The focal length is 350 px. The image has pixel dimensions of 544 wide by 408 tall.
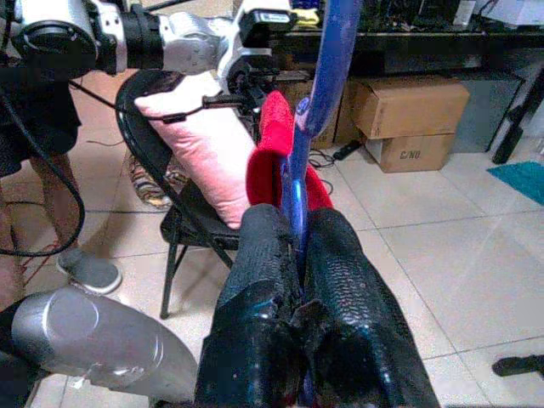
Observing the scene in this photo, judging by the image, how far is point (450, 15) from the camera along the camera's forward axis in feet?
4.43

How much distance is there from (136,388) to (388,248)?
3.334ft

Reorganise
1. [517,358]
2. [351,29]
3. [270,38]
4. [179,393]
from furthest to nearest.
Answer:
[517,358] → [179,393] → [270,38] → [351,29]

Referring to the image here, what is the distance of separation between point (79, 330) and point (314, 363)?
1.198 ft

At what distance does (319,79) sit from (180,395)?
1.832ft

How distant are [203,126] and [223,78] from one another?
43.7 cm

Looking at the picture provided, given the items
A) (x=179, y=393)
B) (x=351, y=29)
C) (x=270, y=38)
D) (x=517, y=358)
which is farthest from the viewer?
(x=517, y=358)

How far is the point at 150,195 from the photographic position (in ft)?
4.77

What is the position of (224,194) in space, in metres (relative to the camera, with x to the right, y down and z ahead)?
(-0.105, -0.014, 0.829)

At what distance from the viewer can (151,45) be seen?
1.127ft

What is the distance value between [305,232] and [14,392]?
38.7 cm

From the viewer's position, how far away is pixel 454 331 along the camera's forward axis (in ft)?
3.30

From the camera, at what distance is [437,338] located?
985mm

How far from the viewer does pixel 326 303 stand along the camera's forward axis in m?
0.06

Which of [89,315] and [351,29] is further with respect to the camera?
[89,315]

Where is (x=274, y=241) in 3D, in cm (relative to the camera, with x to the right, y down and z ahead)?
(0.1, 0.9, 7.4)

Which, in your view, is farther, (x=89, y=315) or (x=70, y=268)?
(x=70, y=268)

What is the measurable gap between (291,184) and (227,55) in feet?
1.00

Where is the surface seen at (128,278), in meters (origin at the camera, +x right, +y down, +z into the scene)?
(-0.476, 0.268, 1.172)

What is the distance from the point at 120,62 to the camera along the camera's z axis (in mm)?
339

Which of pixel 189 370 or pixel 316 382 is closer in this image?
pixel 316 382

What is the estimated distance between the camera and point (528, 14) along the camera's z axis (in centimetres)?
132.5

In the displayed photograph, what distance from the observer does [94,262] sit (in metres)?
1.15
